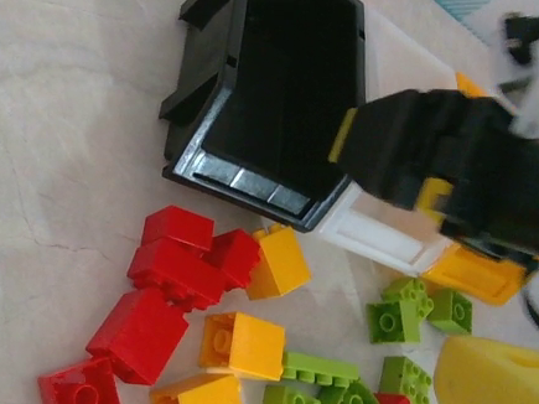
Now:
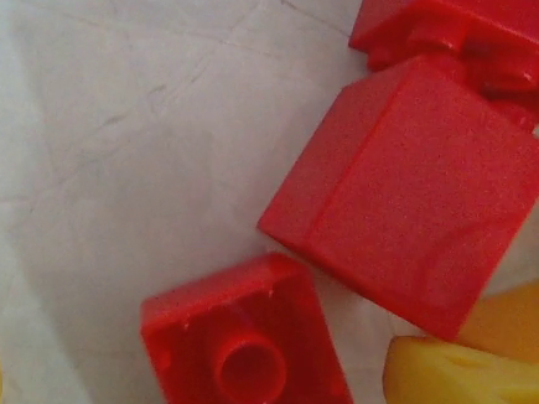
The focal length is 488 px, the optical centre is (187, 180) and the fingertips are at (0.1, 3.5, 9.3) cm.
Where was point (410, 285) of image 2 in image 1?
[140, 366]
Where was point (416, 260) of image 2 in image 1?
[143, 358]
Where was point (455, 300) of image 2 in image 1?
[155, 372]
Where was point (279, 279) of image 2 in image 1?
[99, 361]
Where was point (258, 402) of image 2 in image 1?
out of view
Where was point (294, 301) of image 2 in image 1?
[103, 372]
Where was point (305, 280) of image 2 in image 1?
[108, 363]
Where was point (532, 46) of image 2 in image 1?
[183, 286]
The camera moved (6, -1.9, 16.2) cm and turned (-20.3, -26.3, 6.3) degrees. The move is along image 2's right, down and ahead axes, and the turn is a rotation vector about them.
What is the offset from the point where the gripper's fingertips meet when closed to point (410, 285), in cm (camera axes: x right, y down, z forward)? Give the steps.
Same point in image 1: (140, 366)
Lens distortion: small
Without the rotation = (140, 366) rotated by (20.3, 26.3, -6.3) degrees = (381, 180)
Parallax in y = 180 - 285 = -105 px
Pixels from centre = 180 - 180 = 0 px
Depth = (focal length * move down - pixels from centre * move ahead) / parallax = (488 * (-1.9) - 0 * 16.2) / (-105) = (-927.2 - 0) / (-105) = -927.2 / (-105) = 8.8 cm
Right of the camera = (x - centre x) * depth / focal length = (410 - 187) * 8.8 / 488 = 4.0 cm
Down from the camera = (y - centre y) * depth / focal length = (285 - 180) * 8.8 / 488 = 1.9 cm
Offset = (right, down, depth) - fingertips = (4.0, 1.9, 8.8) - (0.1, 3.5, 9.3) = (3.9, -1.6, -0.5) cm
Between the fingers? maybe
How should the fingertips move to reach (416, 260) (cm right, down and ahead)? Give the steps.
Same point in image 1: (143, 358)
Lens distortion: small
Without the rotation = (143, 358) rotated by (20.3, 26.3, -6.3) degrees = (384, 172)
Parallax in y = 172 - 260 = -88 px
Pixels from centre = 172 - 180 = -8 px
Depth = (focal length * move down - pixels from centre * move ahead) / parallax = (488 * (-1.9) - (-8) * 16.2) / (-88) = (-927.2 - (-129.6)) / (-88) = -797.6 / (-88) = 9.1 cm
Right of the camera = (x - centre x) * depth / focal length = (416 - 187) * 9.1 / 488 = 4.3 cm
Down from the camera = (y - centre y) * depth / focal length = (260 - 180) * 9.1 / 488 = 1.5 cm
Offset = (right, down, depth) - fingertips = (4.3, 1.5, 9.1) - (0.1, 3.5, 9.3) = (4.2, -2.0, -0.2) cm
Between the fingers? no
